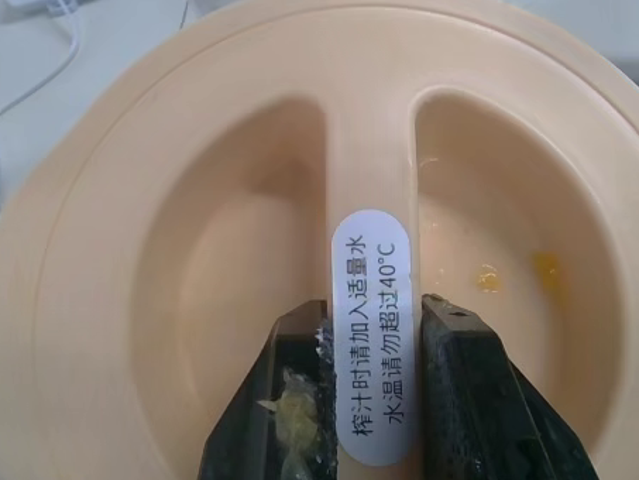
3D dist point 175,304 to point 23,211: 3.8 cm
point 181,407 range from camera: 11.1 cm
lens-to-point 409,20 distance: 12.8 cm
